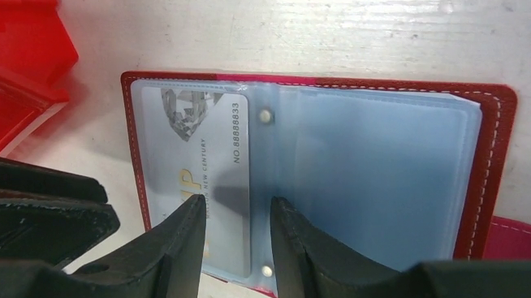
Query: How far across, left or right, is the white VIP card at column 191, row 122 from the jaws in cm? No need to be exact. Tell me briefly.
Result: 2 cm to the left.
Query: The white VIP card: still ahead of the fingertips after they advance 4 cm in the direction they face? Answer yes or no.
Result: No.
